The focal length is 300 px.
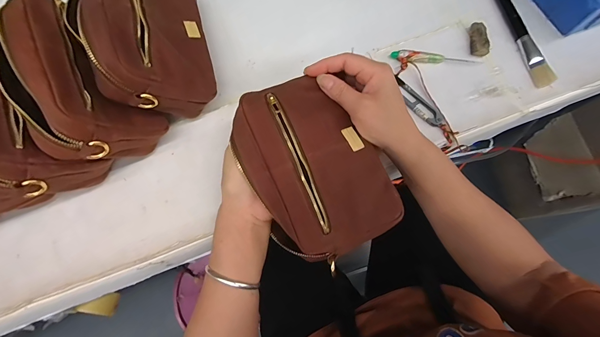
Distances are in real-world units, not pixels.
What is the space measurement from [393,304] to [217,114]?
0.365 m

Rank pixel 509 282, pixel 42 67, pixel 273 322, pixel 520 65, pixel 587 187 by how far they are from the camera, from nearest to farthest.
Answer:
pixel 42 67 → pixel 509 282 → pixel 520 65 → pixel 273 322 → pixel 587 187

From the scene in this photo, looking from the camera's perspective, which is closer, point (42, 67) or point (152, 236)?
point (42, 67)

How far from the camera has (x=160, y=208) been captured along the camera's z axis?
1.179 feet

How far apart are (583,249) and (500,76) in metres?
0.548

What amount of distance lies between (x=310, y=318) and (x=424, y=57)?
454 mm

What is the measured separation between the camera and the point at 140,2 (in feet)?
1.079

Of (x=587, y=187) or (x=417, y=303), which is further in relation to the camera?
(x=587, y=187)

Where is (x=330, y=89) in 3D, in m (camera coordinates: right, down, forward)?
(0.033, -0.086, 0.323)

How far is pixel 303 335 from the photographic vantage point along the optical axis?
1.670 feet

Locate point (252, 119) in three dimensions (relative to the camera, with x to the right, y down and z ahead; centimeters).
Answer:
(-4.8, -4.9, 29.9)

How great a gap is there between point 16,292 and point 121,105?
243 mm

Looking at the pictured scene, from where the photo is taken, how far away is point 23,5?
0.303 metres

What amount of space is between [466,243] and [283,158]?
0.225 meters

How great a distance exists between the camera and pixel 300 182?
0.932 ft

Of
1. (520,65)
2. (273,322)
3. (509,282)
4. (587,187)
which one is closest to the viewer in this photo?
(509,282)

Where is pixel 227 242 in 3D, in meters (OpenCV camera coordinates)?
(-0.073, 0.076, 0.304)

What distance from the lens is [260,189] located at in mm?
291

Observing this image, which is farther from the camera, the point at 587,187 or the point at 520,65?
the point at 587,187

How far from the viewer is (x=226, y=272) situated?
11.79 inches

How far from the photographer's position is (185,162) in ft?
1.237

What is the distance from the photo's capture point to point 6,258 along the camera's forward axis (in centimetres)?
34.9

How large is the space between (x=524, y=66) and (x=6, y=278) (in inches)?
27.48
